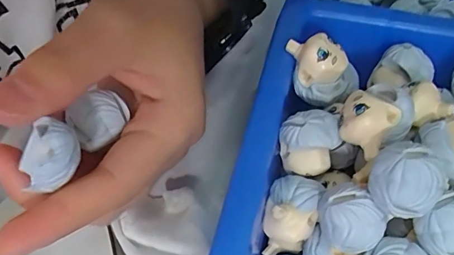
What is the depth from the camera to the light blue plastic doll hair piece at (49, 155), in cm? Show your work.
Opposite edges: (49, 116), (49, 193)
Real size across the view ~ 2.4 cm
Size in pixels = 193 - 116 = 77 px
Focal length ~ 440 px
Distance = focal length * real size / size in pixels = 440 * 2.4 / 77 = 13.7 cm
